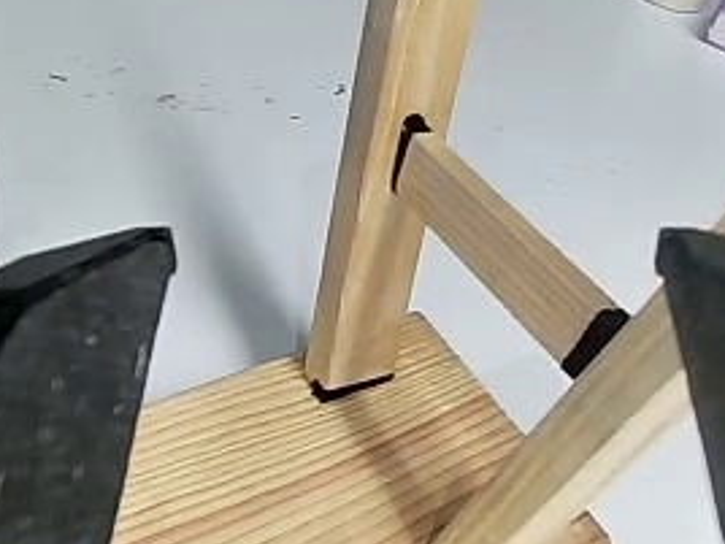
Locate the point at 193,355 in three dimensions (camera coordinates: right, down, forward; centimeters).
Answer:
(-7.0, 3.4, 35.9)

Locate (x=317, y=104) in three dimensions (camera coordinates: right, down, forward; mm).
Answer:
(-28, -107, 521)

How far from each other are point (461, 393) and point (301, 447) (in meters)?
0.066

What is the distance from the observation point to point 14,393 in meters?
0.071

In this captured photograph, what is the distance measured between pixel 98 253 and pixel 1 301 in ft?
0.053

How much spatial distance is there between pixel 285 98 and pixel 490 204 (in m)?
0.325

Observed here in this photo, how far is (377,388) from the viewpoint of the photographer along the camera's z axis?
32.2cm

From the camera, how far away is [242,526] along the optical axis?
10.71 inches

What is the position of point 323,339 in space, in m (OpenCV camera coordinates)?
(-0.014, 0.024, 0.301)

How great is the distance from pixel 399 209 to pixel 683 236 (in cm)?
17.2

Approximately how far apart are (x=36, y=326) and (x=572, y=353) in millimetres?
152

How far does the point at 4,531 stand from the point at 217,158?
40.8 centimetres

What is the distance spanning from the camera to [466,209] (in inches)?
8.96

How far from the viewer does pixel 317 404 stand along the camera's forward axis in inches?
12.32

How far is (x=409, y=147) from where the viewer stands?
245 millimetres

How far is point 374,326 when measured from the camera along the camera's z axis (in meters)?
0.299

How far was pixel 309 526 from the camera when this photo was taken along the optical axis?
27.4 cm

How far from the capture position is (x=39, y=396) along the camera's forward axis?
7.5 centimetres
